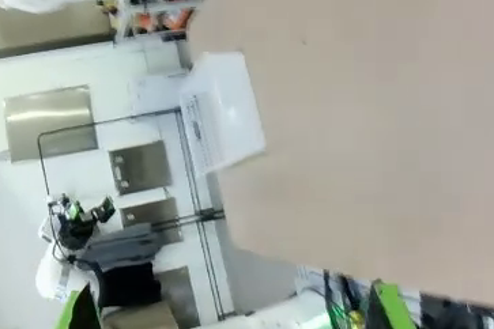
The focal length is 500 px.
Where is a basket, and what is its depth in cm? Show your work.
Position in the image: (225, 110)
Endpoints: (205, 54), (233, 164)
Size in the image = sqrt((233 - 205)**2 + (164 - 54)**2) = 114 px
Physical size ~ 24.4 cm
Distance = focal length * physical size / size in the image = 500 * 24.4 / 114 = 107.0 cm
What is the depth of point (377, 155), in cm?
58.9
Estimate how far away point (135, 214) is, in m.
4.162
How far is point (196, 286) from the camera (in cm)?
424.1
